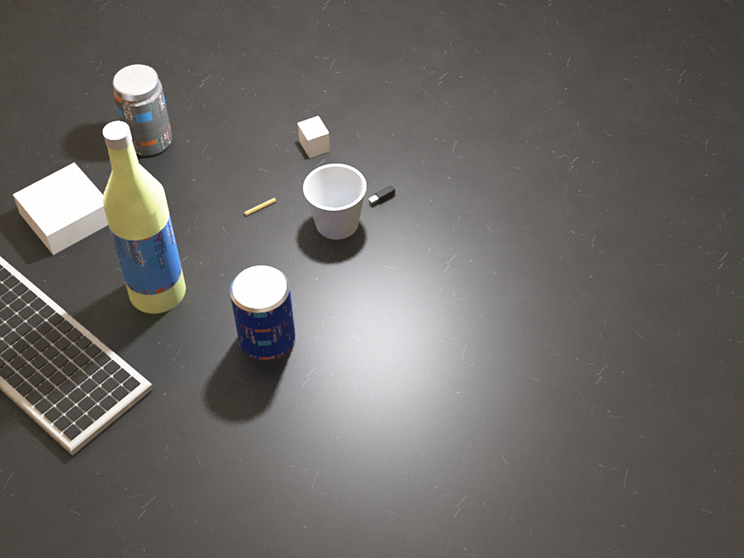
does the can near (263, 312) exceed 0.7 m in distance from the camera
Yes

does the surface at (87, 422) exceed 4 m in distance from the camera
No

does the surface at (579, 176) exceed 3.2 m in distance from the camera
No

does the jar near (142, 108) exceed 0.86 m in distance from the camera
Yes

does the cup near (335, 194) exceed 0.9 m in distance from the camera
Yes

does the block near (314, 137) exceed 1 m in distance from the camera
Yes

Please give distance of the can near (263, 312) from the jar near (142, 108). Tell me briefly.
approx 0.42 m

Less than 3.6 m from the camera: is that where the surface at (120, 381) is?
Yes

